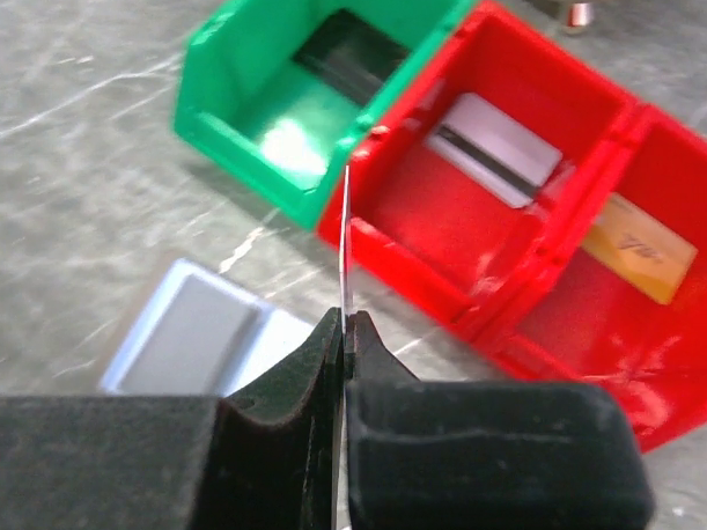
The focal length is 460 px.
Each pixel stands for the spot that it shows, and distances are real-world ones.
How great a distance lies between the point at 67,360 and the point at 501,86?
352 millimetres

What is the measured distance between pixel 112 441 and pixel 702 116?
0.467m

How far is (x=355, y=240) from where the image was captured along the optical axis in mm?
283

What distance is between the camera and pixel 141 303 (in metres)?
0.311

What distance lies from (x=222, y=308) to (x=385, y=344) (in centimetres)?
11.3

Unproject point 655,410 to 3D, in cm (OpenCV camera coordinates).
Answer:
(17.9, 8.6, 26.3)

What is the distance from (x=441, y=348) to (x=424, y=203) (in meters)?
0.105

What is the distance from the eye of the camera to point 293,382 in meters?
0.086

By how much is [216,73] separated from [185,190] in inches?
3.34

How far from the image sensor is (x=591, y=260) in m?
0.325

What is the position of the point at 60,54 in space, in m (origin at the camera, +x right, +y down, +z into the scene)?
(-0.225, -0.161, 0.351)

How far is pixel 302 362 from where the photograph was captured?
97 millimetres

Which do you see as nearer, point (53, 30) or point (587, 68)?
point (587, 68)

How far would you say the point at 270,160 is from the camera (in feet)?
0.949

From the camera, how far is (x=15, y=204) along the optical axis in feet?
1.063

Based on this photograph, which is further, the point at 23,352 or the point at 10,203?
the point at 10,203

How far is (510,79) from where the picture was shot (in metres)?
0.312

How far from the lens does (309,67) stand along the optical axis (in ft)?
1.151

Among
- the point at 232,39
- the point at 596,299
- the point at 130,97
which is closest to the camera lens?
the point at 232,39

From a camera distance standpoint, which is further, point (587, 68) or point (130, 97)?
point (130, 97)

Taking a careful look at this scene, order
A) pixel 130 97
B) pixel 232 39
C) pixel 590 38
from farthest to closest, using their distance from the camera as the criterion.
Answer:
pixel 590 38, pixel 130 97, pixel 232 39

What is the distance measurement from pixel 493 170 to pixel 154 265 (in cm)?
25.2

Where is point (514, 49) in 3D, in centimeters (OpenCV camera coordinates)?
(10.4, -13.9, 28.8)
